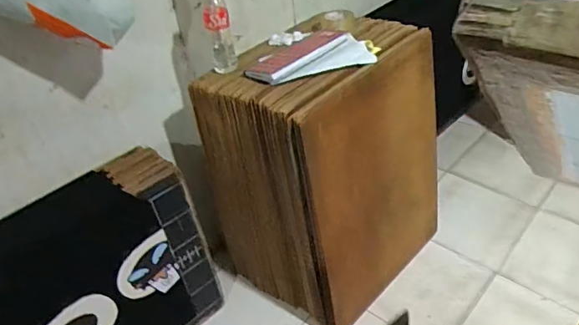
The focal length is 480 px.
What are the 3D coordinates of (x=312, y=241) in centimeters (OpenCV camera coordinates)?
(6.3, 22.0, 134.0)

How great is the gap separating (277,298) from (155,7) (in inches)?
40.61

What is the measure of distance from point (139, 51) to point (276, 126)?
0.50m

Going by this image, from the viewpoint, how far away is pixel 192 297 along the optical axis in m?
1.57

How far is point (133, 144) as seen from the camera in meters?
1.48

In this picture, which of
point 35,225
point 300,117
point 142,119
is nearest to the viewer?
point 300,117

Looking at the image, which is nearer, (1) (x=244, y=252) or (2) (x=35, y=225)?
(2) (x=35, y=225)

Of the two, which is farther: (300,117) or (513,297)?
(513,297)

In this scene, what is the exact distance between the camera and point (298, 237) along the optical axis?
1.41 m

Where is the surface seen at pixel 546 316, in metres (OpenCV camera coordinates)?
(0.807, 0.482, 1.492)

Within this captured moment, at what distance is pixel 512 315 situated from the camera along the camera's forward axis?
1.52 metres

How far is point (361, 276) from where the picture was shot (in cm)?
151.3

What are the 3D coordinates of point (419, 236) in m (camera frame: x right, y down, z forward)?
(0.474, 0.267, 1.744)

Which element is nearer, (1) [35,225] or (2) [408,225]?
(1) [35,225]

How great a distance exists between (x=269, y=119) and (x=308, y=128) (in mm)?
107

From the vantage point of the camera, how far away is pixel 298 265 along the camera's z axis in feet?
4.88

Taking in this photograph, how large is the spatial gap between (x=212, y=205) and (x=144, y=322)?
424 millimetres

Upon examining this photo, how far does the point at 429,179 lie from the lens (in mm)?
1636

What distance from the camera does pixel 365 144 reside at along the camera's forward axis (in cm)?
132.0

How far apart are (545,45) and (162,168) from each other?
1.19 m

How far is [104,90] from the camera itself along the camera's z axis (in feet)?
4.37

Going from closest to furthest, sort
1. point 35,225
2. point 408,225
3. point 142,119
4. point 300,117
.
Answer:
point 300,117, point 35,225, point 142,119, point 408,225

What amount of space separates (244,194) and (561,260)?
3.754 ft
